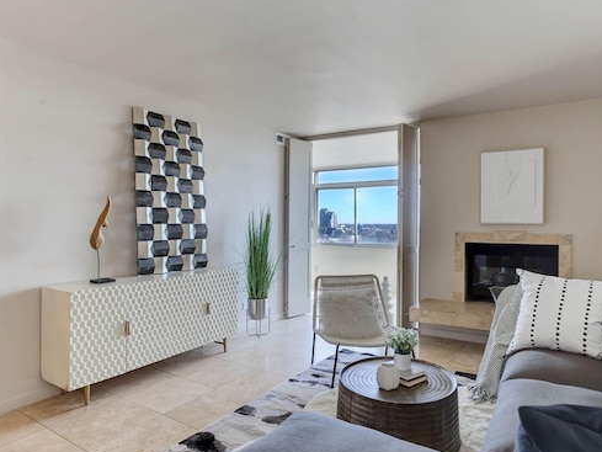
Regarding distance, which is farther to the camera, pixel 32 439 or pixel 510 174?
pixel 510 174

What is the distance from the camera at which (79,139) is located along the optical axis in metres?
3.22

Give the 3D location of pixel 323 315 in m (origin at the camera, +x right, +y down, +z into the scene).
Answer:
(0.19, 0.75, 3.32)

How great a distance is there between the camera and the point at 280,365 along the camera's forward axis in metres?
3.45

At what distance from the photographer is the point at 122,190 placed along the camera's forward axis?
350 centimetres

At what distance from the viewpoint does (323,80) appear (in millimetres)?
3323

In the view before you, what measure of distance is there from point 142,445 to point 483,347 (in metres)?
3.17

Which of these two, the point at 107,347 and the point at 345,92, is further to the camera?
the point at 345,92

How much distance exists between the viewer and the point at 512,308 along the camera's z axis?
255 cm

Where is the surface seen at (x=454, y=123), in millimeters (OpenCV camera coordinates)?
(1682, -1112, 4297)

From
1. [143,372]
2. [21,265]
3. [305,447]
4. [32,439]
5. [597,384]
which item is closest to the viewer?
[305,447]

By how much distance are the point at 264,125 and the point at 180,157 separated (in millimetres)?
1360

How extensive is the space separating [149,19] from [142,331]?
2138mm

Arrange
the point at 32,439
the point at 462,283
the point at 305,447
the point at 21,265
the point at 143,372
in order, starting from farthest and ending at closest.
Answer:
the point at 462,283 > the point at 143,372 > the point at 21,265 > the point at 32,439 > the point at 305,447

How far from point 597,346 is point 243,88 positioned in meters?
3.20

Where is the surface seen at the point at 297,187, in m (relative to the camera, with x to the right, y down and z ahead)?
(-0.04, -0.50, 5.35)

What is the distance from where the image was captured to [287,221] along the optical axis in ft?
17.3

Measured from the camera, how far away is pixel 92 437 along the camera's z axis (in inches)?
93.1

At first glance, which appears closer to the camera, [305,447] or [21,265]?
[305,447]

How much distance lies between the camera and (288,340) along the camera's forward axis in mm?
4205

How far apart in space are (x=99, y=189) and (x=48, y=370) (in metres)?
1.37

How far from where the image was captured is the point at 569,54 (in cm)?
269

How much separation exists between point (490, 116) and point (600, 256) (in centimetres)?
173
